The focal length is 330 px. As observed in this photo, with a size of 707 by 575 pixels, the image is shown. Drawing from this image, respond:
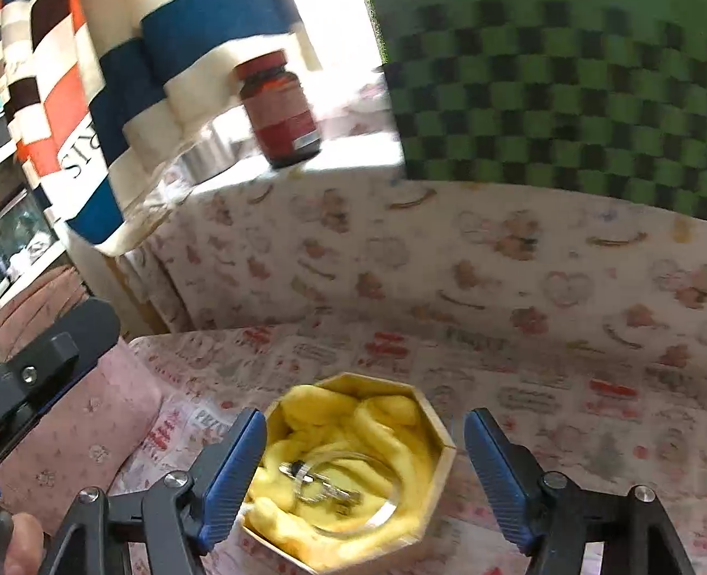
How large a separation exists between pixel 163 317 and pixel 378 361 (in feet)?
1.397

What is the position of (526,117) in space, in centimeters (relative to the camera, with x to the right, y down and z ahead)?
(7.4, -7.8, 11.9)

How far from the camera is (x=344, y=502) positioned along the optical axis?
16.2 cm

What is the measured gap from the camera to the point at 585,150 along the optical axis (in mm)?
113

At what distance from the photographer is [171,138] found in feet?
0.722

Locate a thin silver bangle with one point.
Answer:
(378,507)

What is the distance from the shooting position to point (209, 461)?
7.7 cm

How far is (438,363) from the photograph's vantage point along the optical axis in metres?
0.234

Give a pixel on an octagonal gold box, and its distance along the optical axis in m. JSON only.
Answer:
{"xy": [366, 561], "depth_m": 0.108}

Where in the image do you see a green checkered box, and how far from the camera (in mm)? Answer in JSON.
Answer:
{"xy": [556, 84], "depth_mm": 101}

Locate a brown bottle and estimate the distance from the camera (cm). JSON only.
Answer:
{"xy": [282, 110], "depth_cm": 23.8}

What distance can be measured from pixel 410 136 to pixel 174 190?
0.294 m

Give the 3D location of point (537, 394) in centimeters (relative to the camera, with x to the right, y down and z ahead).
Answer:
(12.3, 6.9, 19.0)

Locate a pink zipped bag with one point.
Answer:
(84,420)

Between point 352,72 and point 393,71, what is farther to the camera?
point 352,72

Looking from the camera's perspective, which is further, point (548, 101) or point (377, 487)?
point (377, 487)

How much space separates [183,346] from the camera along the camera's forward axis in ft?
1.214

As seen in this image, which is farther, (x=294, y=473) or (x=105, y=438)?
(x=105, y=438)

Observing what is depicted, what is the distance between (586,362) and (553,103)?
0.585ft

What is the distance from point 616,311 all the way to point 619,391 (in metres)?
0.055

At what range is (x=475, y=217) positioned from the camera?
19.2 cm

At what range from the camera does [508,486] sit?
67 millimetres
